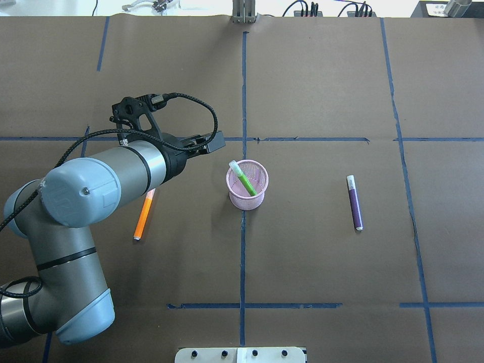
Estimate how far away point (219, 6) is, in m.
1.198
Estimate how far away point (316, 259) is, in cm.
79.1
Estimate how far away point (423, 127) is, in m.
0.914
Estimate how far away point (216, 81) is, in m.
0.960
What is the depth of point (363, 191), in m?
0.853
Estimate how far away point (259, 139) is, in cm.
89.5
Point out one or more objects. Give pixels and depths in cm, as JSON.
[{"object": "aluminium frame post", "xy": [243, 11], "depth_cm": 99.2}, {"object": "black power strip", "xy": [304, 11], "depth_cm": 113.5}, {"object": "small metal cup", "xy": [456, 8], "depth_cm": 107.4}]
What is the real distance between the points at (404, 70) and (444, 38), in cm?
18.2
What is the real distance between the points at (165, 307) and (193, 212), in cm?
21.7
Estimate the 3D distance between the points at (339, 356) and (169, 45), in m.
0.899
